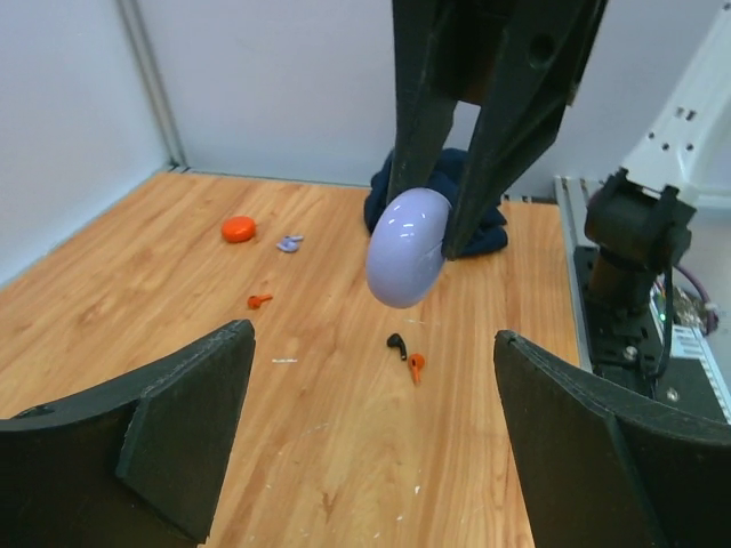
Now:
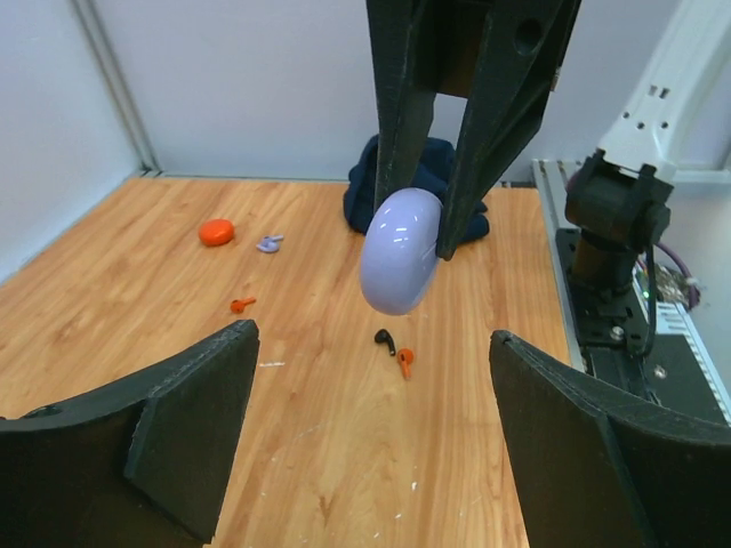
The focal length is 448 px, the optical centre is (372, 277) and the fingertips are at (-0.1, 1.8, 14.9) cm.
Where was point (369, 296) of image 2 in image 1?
[375, 289]
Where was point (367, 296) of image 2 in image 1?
[373, 289]
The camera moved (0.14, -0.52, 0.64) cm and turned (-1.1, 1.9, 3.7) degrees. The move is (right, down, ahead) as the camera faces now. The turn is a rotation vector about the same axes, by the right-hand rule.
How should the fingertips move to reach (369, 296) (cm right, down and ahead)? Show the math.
Same point in image 1: (375, 289)
Lens distortion: small
With the camera's turn undone = (375, 289) rotated by (1.1, -1.9, -3.7) degrees = (361, 281)
Disparity in y = 281 - 296 = -15 px
Pixels from centre = 281 - 277 = 4 px
Depth = (focal length · move down - pixels from centre · move ahead) / disparity = (448 · (-0.52) - 4 · 0.64) / (-15) = (-232.96 - 2.56) / (-15) = -235.52 / (-15) = 15.7 cm
Right of the camera = (x - centre x) · depth / focal length = (369 - 372) · 15.7 / 448 = -0.1 cm
Down from the camera = (y - centre y) · depth / focal length = (296 - 277) · 15.7 / 448 = 0.7 cm
Offset = (right, down, depth) - fingertips = (-0.1, 0.7, 15.7) - (-0.1, 1.8, 14.9) = (0.0, -1.1, 0.8) cm
Between the fingers? maybe
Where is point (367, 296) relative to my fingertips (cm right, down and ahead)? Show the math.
Same point in image 1: (373, 289)
Lens distortion: small
With the camera's turn undone = (373, 289) rotated by (1.1, -1.9, -3.7) degrees = (359, 281)
Disparity in y = 281 - 296 = -15 px
Pixels from centre = 281 - 277 = 4 px
Depth = (focal length · move down - pixels from centre · move ahead) / disparity = (448 · (-0.52) - 4 · 0.64) / (-15) = (-232.96 - 2.56) / (-15) = -235.52 / (-15) = 15.7 cm
Right of the camera = (x - centre x) · depth / focal length = (367 - 372) · 15.7 / 448 = -0.2 cm
Down from the camera = (y - centre y) · depth / focal length = (296 - 277) · 15.7 / 448 = 0.7 cm
Offset = (right, down, depth) - fingertips = (-0.2, 0.7, 15.7) - (-0.1, 1.8, 14.9) = (-0.1, -1.1, 0.8) cm
Between the fingers? maybe
